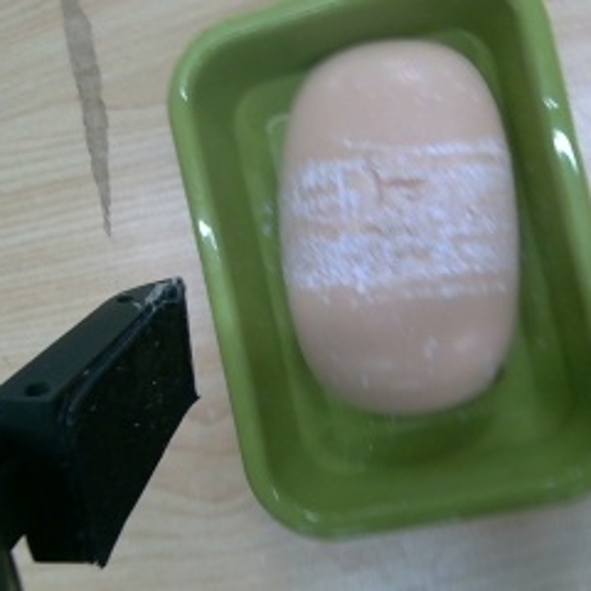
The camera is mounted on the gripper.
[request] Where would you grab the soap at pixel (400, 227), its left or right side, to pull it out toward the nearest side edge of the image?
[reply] right
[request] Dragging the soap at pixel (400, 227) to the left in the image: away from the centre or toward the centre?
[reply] toward the centre
